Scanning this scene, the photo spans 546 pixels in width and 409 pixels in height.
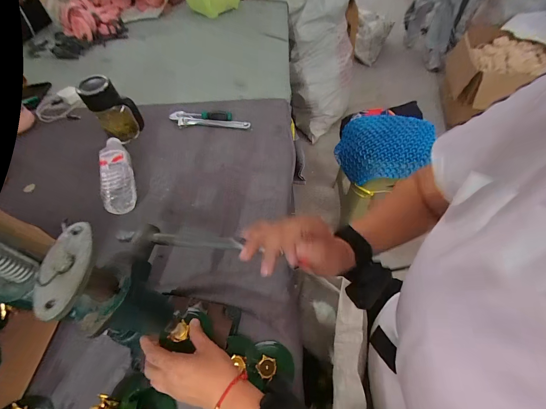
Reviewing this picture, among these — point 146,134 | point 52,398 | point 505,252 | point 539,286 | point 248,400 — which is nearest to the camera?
point 539,286

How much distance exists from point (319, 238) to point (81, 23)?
1.37 m

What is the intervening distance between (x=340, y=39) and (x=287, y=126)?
1.42 meters

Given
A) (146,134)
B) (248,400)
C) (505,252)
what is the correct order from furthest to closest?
(146,134) > (248,400) > (505,252)

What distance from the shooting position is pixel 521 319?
0.18 m

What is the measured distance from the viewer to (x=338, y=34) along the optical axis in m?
1.75

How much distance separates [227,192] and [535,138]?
0.49 m

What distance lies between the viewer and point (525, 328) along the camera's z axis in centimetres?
18.1

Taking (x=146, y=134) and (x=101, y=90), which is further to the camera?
(x=146, y=134)

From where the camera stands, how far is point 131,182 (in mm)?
624

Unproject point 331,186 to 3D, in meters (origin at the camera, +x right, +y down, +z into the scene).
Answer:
(0.334, -0.102, 1.514)

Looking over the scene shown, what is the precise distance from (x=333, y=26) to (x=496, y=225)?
72.07 inches

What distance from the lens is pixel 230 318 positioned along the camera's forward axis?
434 millimetres

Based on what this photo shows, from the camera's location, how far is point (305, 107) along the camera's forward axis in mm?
1684

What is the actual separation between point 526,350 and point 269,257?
19.9 centimetres

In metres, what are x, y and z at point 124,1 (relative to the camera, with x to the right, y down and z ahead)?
(-0.687, -0.944, 1.237)

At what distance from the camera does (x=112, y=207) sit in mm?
577

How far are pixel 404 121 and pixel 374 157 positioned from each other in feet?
0.74

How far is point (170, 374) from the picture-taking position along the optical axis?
0.32m

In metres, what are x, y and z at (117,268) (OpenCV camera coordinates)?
(-0.147, 0.061, 0.252)

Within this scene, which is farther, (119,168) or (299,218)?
(119,168)

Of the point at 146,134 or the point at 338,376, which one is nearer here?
the point at 338,376

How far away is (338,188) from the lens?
4.807 ft
